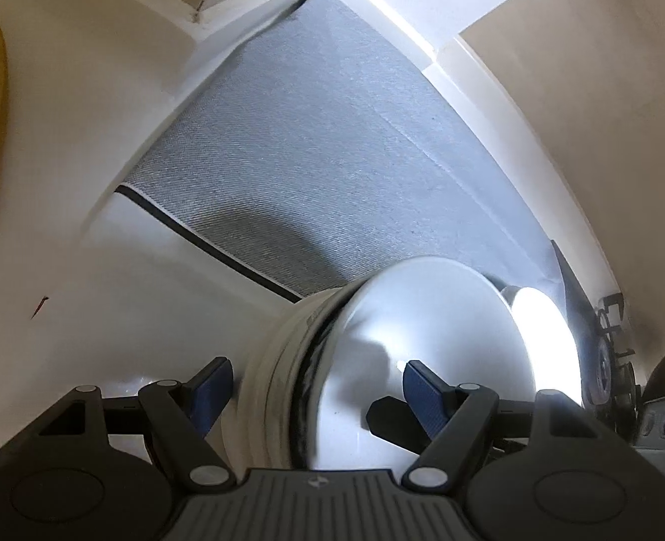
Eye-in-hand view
**Assess if the white counter at (55, 94) is at a larger distance from the camera than the grey mat at (321, 164). Return a boolean.**
False

**Judge whether pixel (276, 261) lies more than 4 inches away from the camera. Return a boolean.**
True

**In terms of distance to the camera, which is greater: pixel (520, 252) or pixel (262, 72)?**
pixel (520, 252)

